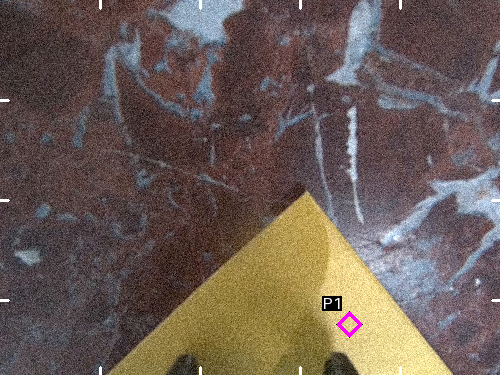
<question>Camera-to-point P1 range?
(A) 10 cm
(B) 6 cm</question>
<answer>A</answer>
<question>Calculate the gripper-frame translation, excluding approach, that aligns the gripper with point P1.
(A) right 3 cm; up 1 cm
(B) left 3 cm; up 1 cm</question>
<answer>A</answer>
